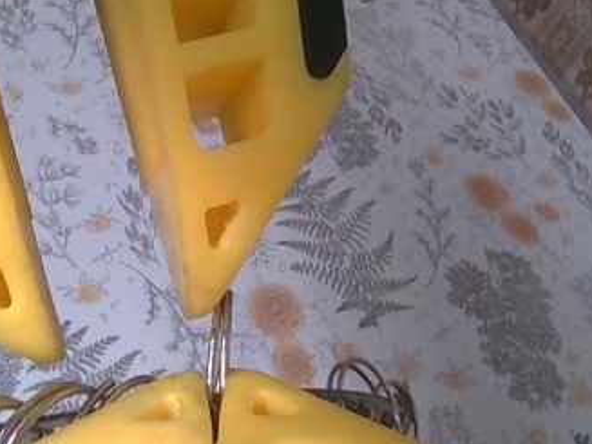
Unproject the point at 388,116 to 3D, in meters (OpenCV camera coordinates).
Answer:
(0.084, -0.098, 0.667)

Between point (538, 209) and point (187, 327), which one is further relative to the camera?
point (538, 209)

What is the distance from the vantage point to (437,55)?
744mm

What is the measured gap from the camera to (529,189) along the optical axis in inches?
26.11

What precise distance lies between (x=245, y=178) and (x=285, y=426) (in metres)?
0.031

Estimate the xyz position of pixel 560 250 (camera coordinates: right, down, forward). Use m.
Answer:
(0.218, 0.022, 0.628)

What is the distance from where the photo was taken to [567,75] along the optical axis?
81.0 cm

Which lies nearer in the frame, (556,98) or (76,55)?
(76,55)

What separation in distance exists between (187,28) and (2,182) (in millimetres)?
32

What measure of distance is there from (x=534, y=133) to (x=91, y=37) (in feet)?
1.424

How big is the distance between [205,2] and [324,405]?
5.1cm

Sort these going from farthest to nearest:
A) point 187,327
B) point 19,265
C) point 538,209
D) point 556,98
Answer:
point 556,98
point 538,209
point 187,327
point 19,265

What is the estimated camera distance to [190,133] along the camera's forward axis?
0.288 feet

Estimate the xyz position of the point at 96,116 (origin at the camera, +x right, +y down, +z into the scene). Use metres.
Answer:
(-0.165, -0.086, 0.568)

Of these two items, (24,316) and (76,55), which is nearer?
(24,316)

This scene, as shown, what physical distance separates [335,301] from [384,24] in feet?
1.154

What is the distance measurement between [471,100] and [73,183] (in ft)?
1.320

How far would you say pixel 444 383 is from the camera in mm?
521

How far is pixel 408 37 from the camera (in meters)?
0.751

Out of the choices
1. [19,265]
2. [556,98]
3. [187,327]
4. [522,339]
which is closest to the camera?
[19,265]

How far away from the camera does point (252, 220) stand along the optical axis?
0.309 ft

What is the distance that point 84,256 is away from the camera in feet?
1.614

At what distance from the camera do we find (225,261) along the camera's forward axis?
0.094 meters
